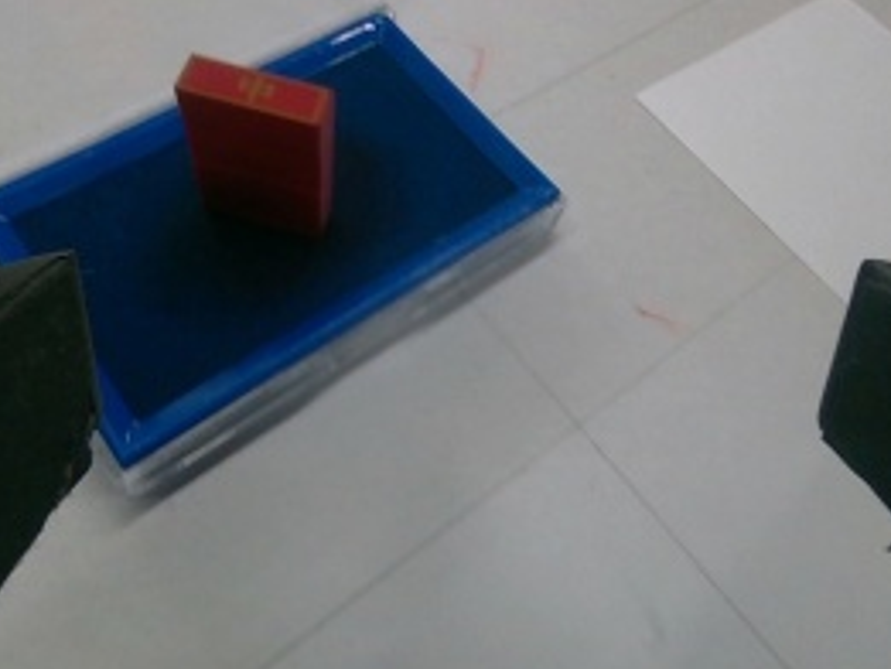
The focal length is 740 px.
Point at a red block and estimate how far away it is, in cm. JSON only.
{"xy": [257, 141], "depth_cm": 16.6}
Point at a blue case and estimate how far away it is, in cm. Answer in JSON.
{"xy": [179, 325], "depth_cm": 17.7}
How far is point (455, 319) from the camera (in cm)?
20.2
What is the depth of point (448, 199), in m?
0.201
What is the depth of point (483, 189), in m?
0.203
